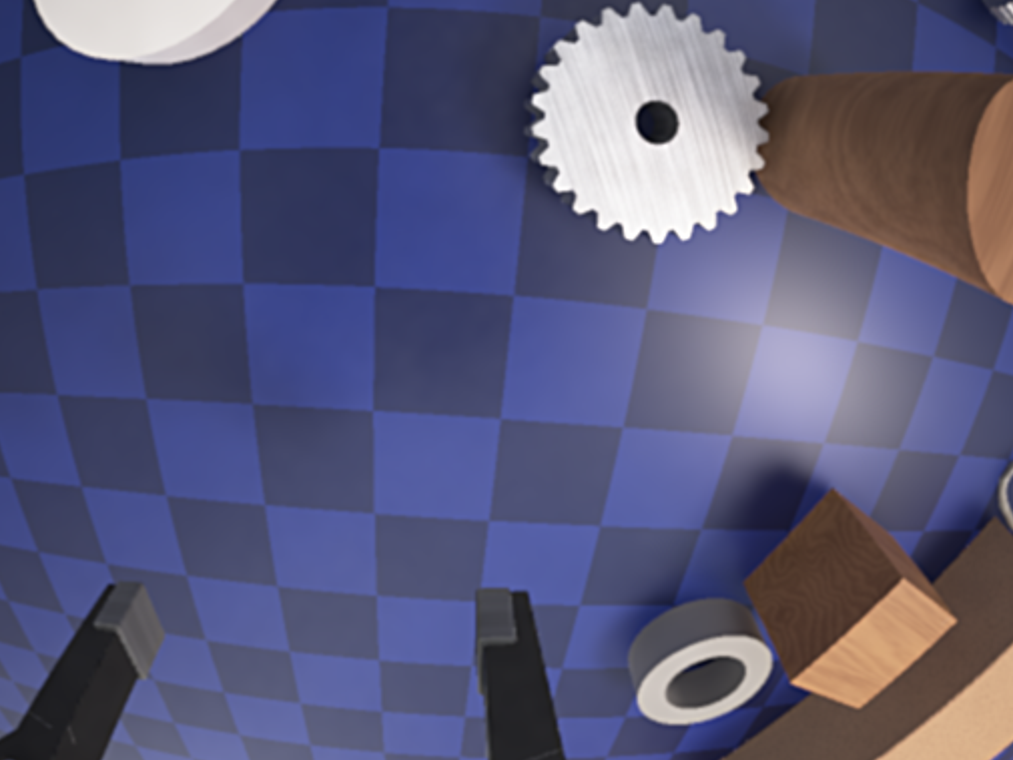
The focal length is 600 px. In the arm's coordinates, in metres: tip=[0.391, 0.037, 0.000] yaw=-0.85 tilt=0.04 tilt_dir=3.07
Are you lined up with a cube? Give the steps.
Cube: at (845, 604)
Going straight down, the gripper lands at: (349, 467)
Error right in the image ~ 0.146 m
Error up in the image ~ -0.027 m
Image right, in the arm's axes = (cos(yaw), sin(yaw)) = (cos(-0.85), sin(-0.85)) = (0.660, -0.751)
Image up, in the arm's axes = (-sin(yaw), cos(yaw)) = (0.751, 0.660)
Move = error right * image right + error up * image up = 0.146 * (0.660, -0.751) + (-0.027) * (0.751, 0.660) = (0.076, -0.127) m
Goal = tip + move = (0.391, 0.037) + (0.076, -0.127) = (0.467, -0.090) m
Distance to move = sqrt(0.076**2 + (-0.127)**2) = 0.148 m
Lined up (within 0.02 m)? 0.148 >= 0.02, so no
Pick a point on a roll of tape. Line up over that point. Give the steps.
Roll of tape: at (693, 642)
Going straight down, the gripper lands at: (349, 467)
Error right in the image ~ 0.109 m
Error up in the image ~ -0.061 m
Image right, in the arm's axes = (cos(yaw), sin(yaw)) = (cos(-0.85), sin(-0.85)) = (0.660, -0.751)
Image up, in the arm's axes = (-sin(yaw), cos(yaw)) = (0.751, 0.660)
Move = error right * image right + error up * image up = 0.109 * (0.660, -0.751) + (-0.061) * (0.751, 0.660) = (0.026, -0.122) m
Goal = tip + move = (0.391, 0.037) + (0.026, -0.122) = (0.417, -0.085) m
Distance to move = sqrt(0.026**2 + (-0.122)**2) = 0.125 m
Lined up to begin with (within 0.02 m)? 0.125 >= 0.02, so no
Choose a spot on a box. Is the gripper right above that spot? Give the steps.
Box: at (905, 732)
Going straight down, the gripper lands at: (349, 467)
Error right in the image ~ 0.211 m
Error up in the image ~ -0.103 m
Image right, in the arm's axes = (cos(yaw), sin(yaw)) = (cos(-0.85), sin(-0.85)) = (0.660, -0.751)
Image up, in the arm's axes = (-sin(yaw), cos(yaw)) = (0.751, 0.660)
Move = error right * image right + error up * image up = 0.211 * (0.660, -0.751) + (-0.103) * (0.751, 0.660) = (0.062, -0.226) m
Goal = tip + move = (0.391, 0.037) + (0.062, -0.226) = (0.453, -0.189) m
Distance to move = sqrt(0.062**2 + (-0.226)**2) = 0.234 m
Lined up (within 0.02 m)? 0.234 >= 0.02, so no
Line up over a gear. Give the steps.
Gear: at (685, 123)
Going straight down, the gripper lands at: (349, 467)
Error right in the image ~ 0.080 m
Error up in the image ~ 0.094 m
Image right, in the arm's axes = (cos(yaw), sin(yaw)) = (cos(-0.85), sin(-0.85)) = (0.660, -0.751)
Image up, in the arm's axes = (-sin(yaw), cos(yaw)) = (0.751, 0.660)
Move = error right * image right + error up * image up = 0.080 * (0.660, -0.751) + 0.094 * (0.751, 0.660) = (0.123, 0.002) m
Goal = tip + move = (0.391, 0.037) + (0.123, 0.002) = (0.514, 0.039) m
Distance to move = sqrt(0.123**2 + 0.002**2) = 0.123 m
Lined up to begin with (within 0.02 m)? 0.123 >= 0.02, so no
